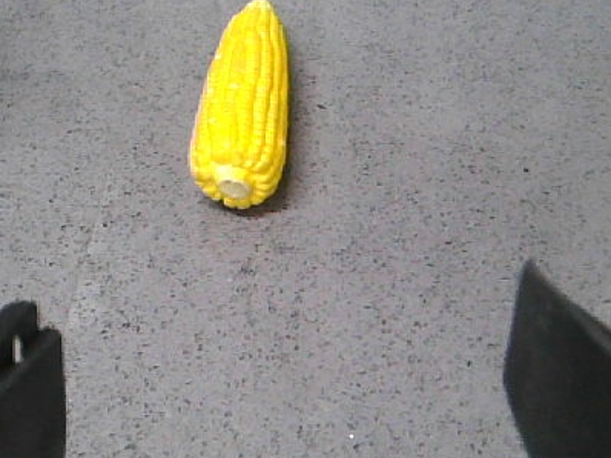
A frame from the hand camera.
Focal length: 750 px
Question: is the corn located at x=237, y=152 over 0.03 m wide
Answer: yes

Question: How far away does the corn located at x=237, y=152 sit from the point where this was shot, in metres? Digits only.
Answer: 0.386

